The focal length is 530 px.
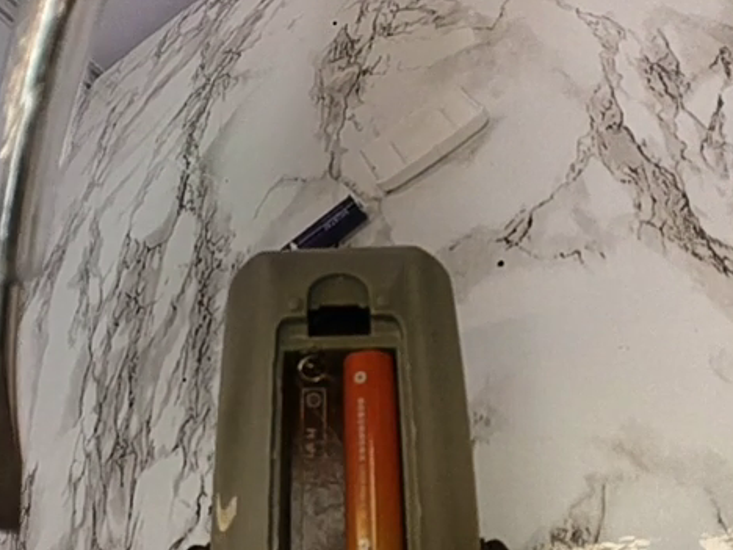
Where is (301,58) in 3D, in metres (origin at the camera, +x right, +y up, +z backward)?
(-0.038, 0.131, -0.301)

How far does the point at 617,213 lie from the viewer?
138 mm

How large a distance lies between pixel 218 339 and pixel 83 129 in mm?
475

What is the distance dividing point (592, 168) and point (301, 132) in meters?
0.15

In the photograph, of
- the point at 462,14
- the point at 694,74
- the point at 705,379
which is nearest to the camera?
the point at 705,379

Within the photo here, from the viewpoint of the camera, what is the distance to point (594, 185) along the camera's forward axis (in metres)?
0.15

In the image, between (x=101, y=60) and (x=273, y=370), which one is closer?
(x=273, y=370)

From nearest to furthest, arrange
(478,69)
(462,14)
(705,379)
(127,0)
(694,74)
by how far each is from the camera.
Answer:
(705,379) < (694,74) < (478,69) < (462,14) < (127,0)

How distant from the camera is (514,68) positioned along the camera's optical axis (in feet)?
0.64

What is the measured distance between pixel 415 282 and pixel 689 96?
0.383ft

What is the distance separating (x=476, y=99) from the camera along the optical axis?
0.640 ft

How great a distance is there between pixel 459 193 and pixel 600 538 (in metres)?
0.12

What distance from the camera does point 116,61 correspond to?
701mm

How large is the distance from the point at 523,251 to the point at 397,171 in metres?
0.06

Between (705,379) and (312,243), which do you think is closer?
(705,379)

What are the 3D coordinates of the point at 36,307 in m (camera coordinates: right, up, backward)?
(-0.245, -0.023, -0.342)

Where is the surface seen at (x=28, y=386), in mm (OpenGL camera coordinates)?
(-214, -69, -284)

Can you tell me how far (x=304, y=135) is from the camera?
248mm

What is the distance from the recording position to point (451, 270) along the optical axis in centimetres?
16.0

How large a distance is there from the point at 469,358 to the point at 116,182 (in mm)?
325

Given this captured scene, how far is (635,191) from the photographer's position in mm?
139

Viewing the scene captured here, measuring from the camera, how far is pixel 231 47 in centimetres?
38.4

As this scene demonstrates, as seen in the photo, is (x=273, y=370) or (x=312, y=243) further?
(x=312, y=243)
